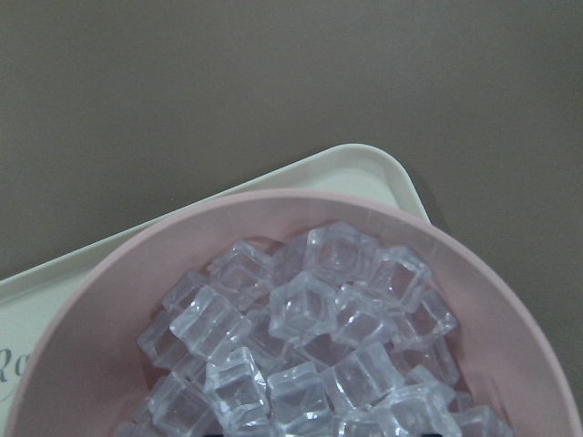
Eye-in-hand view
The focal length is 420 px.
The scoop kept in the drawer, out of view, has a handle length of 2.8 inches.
Query: Tell me: the point at column 201, row 218 or the point at column 162, row 402, which is nearer the camera? Use a full sentence.
Result: Depth-wise, of the point at column 201, row 218 and the point at column 162, row 402, the nearer is the point at column 201, row 218.
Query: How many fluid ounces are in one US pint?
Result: 16 fluid ounces
Query: quick check: the pink bowl seen at column 109, row 300 or the point at column 581, row 350 closer to cam? Use a full sentence.
Result: Comparing how far the pink bowl seen at column 109, row 300 and the point at column 581, row 350 are from the camera, the nearer is the pink bowl seen at column 109, row 300.
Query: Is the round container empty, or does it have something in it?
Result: It has something in it
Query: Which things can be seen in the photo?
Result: A pink bowl, clear ice-like cubes, a pale tray with some lettering, and a plain grey-brown surface.
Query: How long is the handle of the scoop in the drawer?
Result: 2.8 inches
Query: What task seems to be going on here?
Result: The camera is looking down at a container of clear cubes, perhaps to pick some up or scoop them.
